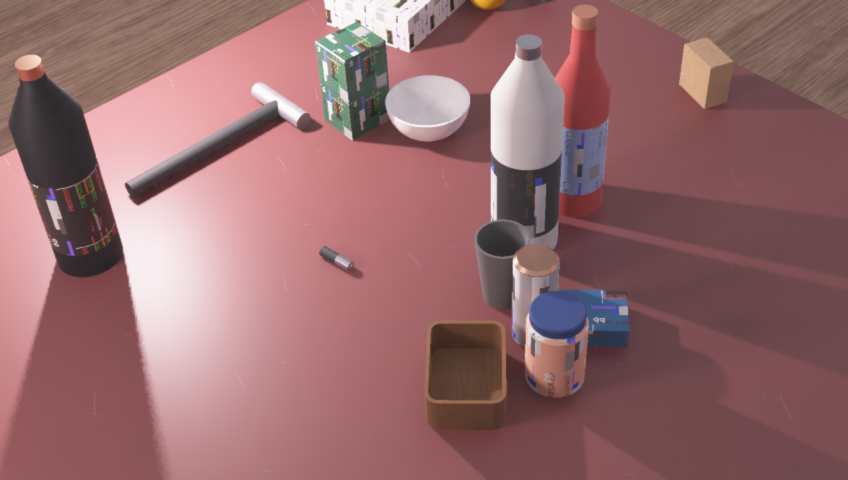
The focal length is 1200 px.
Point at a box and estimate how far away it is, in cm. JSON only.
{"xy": [706, 72], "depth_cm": 174.2}
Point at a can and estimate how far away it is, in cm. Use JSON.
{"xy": [531, 283], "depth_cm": 137.2}
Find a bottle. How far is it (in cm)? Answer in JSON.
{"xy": [583, 119], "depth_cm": 150.7}
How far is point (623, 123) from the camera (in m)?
1.764
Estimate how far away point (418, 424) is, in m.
1.381
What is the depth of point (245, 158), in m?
1.741
